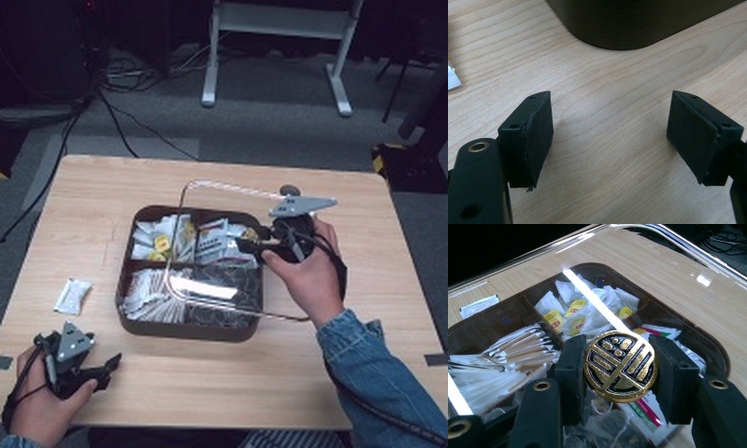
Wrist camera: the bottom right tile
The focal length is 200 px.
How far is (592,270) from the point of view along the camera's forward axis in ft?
1.049

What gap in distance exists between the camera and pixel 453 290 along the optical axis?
400 millimetres

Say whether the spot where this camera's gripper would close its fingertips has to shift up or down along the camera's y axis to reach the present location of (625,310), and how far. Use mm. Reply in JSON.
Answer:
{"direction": "up", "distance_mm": 43}

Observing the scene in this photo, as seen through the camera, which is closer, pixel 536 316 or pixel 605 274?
pixel 536 316

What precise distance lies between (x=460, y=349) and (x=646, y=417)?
9.59 inches

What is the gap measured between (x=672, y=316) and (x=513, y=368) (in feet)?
0.635

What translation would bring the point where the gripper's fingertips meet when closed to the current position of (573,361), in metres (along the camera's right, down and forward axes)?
(-0.019, 0.003, -0.035)

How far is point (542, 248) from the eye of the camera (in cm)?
47.6

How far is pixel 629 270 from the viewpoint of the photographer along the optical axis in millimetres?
405

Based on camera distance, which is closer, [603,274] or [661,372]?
[661,372]

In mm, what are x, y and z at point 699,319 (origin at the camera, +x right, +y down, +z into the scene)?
(161, -26, 316)

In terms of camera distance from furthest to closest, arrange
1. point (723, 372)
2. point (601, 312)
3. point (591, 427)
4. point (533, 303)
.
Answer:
1. point (533, 303)
2. point (601, 312)
3. point (723, 372)
4. point (591, 427)

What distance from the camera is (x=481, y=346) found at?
0.290 metres

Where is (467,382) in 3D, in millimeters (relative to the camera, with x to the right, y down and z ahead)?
(-137, 50, 213)

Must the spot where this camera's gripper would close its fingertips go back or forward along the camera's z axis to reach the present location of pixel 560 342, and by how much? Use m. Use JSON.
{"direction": "forward", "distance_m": 0.135}

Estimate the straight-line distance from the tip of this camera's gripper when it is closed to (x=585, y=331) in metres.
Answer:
0.147

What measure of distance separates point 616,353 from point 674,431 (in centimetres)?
13.2

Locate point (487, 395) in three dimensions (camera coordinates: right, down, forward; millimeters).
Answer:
(-110, 59, 203)

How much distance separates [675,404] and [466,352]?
0.937ft

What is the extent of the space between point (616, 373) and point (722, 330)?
0.280 meters

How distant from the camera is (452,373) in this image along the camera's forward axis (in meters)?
0.223

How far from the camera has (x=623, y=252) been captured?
1.460 ft

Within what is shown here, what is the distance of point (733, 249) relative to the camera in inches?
62.26

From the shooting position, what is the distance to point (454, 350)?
25.6 centimetres

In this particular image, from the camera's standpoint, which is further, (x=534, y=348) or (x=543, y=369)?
(x=534, y=348)

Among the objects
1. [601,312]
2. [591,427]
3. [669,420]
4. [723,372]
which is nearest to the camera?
[669,420]

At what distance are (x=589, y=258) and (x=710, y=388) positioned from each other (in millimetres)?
422
